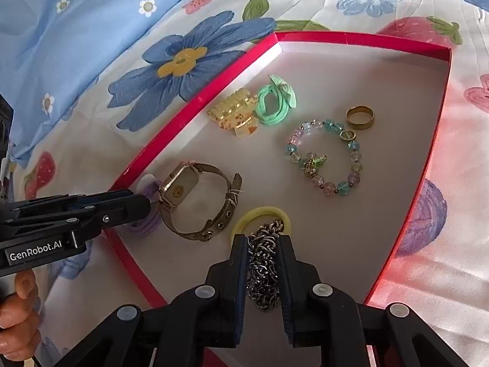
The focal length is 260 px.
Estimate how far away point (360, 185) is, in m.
0.15
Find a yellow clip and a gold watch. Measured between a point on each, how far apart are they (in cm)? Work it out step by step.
Yellow clip: pixel (232, 113), depth ≈ 20.8 cm
Gold watch: pixel (197, 199), depth ≈ 19.1 cm
Offset across the image ≈ 7.4 cm
Depth offset = 20.8 − 19.1 = 1.7 cm
Distance = √(offset across the image² + depth offset²) = √(7.4² + 1.7²) = 7.6 cm
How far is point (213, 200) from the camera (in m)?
0.18
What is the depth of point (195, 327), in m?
0.06
